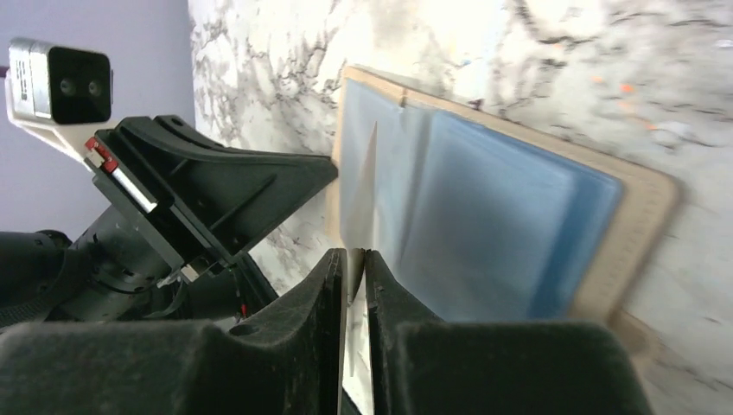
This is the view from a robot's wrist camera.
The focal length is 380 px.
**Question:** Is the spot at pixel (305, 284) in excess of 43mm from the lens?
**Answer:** Yes

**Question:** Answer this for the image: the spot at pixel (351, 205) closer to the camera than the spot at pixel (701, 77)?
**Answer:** No

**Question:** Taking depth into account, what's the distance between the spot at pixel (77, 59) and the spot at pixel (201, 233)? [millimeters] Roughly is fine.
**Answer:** 117mm

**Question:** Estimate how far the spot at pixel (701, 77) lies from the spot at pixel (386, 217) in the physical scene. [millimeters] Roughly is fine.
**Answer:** 132mm

